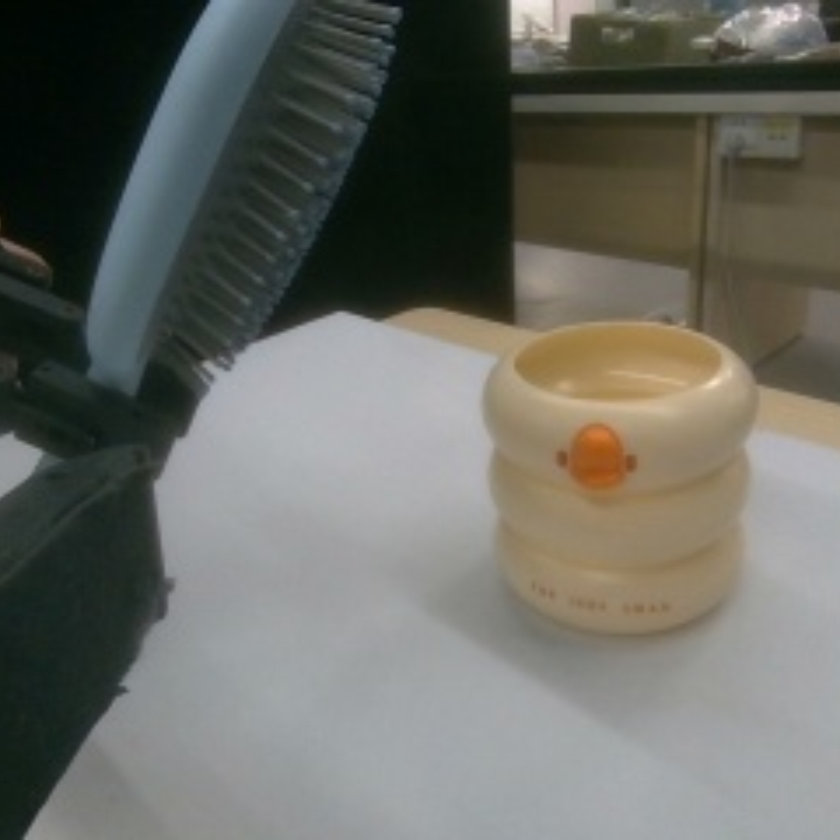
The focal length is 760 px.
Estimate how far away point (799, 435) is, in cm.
46.0
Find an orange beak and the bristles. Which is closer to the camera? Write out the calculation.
Orange beak: at (600, 460), depth ≈ 25.5 cm
Bristles: at (278, 194), depth ≈ 17.9 cm
Compare the depths: 17.9 < 25.5
Closer: bristles
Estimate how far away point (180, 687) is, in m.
0.295
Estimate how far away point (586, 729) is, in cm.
26.1
